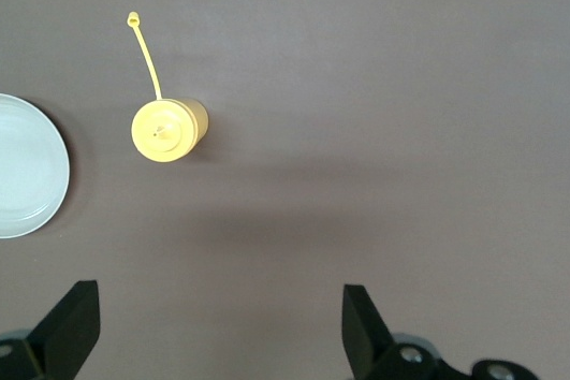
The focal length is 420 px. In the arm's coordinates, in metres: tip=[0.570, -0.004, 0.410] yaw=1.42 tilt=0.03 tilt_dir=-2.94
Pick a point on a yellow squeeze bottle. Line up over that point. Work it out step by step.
Yellow squeeze bottle: at (166, 129)
Going straight down, the gripper lands at: (244, 160)
Gap right in the picture ≈ -0.070 m
Gap up in the picture ≈ 0.053 m
Picture right, in the arm's axes = (cos(yaw), sin(yaw)) = (cos(1.42), sin(1.42)) = (0.150, 0.989)
Picture up, in the arm's axes = (-sin(yaw), cos(yaw)) = (-0.989, 0.150)
Move = gap right · picture right + gap up · picture up = -0.070 · (0.150, 0.989) + 0.053 · (-0.989, 0.150) = (-0.063, -0.061) m
New position = tip + move = (0.570, -0.004) + (-0.063, -0.061) = (0.507, -0.065) m
Distance to move = √((-0.063)² + (-0.061)²) = 0.088 m
Already lined up (within 0.02 m)? 0.088 ≥ 0.02, so no
